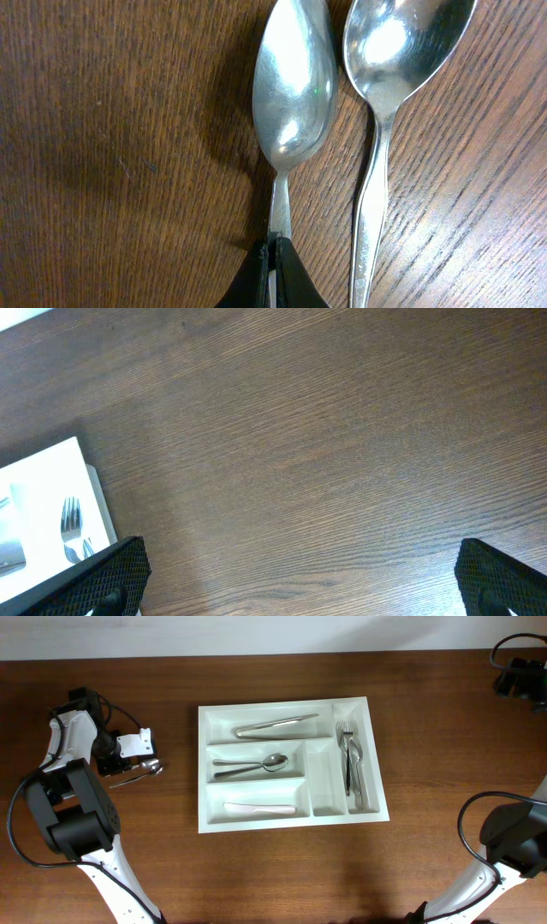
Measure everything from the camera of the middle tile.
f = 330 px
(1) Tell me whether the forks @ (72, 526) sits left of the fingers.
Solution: Yes.
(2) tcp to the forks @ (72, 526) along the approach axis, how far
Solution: Approximately 21.1 cm.
